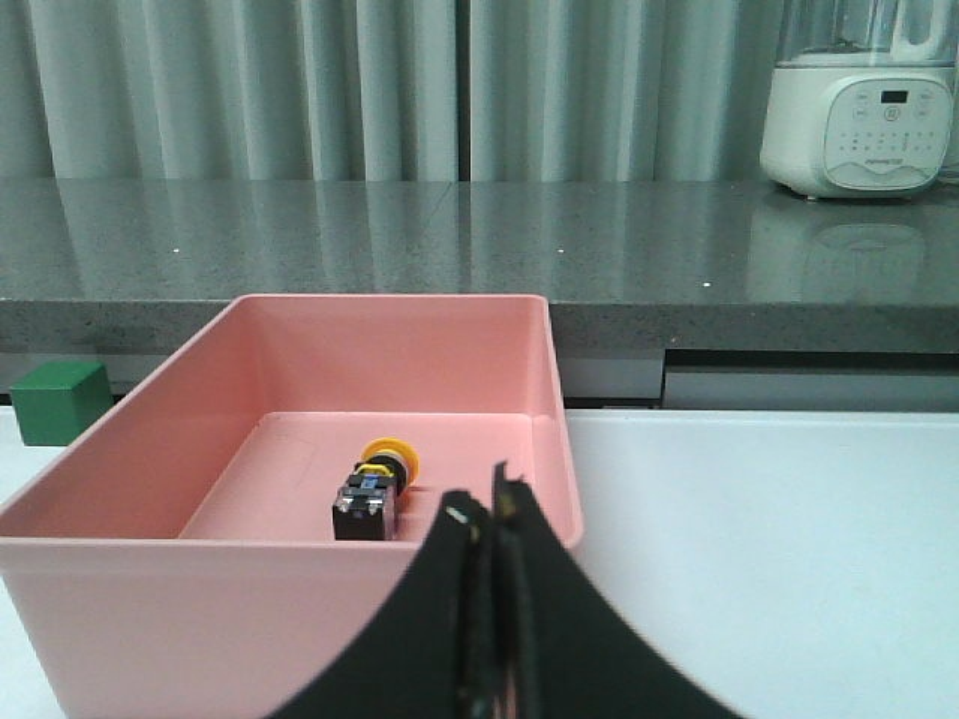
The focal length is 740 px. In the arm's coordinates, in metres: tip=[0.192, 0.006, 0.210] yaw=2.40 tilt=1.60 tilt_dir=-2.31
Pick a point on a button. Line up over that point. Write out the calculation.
Button: pixel (375, 487)
Going straight down, the gripper lands: below the image
Offset right in the image ≈ -0.069 m
Offset up in the image ≈ 0.276 m
Image right, in the arm's axes = (cos(yaw), sin(yaw)) = (cos(2.40), sin(2.40)) = (-0.737, 0.675)
Image up, in the arm's axes = (-sin(yaw), cos(yaw)) = (-0.675, -0.737)
Move = offset right × image right + offset up × image up = -0.069 × (-0.737, 0.675) + 0.276 × (-0.675, -0.737) = (-0.135, -0.250) m
Target = tip + move = (0.192, 0.006) + (-0.135, -0.250) = (0.057, -0.244) m
Length of the move = √((-0.135)² + (-0.250)²) = 0.284 m
Lined up before moving (within 0.02 m)? 0.284 ≥ 0.02, so no
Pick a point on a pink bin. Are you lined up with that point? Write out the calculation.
Pink bin: pixel (90, 601)
Going straight down, the gripper lands: below the image
Offset right in the image ≈ -0.161 m
Offset up in the image ≈ 0.144 m
Image right, in the arm's axes = (cos(yaw), sin(yaw)) = (cos(2.40), sin(2.40)) = (-0.737, 0.675)
Image up, in the arm's axes = (-sin(yaw), cos(yaw)) = (-0.675, -0.737)
Move = offset right × image right + offset up × image up = -0.161 × (-0.737, 0.675) + 0.144 × (-0.675, -0.737) = (0.021, -0.215) m
Target = tip + move = (0.192, 0.006) + (0.021, -0.215) = (0.213, -0.209) m
Length of the move = √(0.021² + (-0.215)²) = 0.216 m
Lined up (within 0.02 m)? 0.216 ≥ 0.02, so no
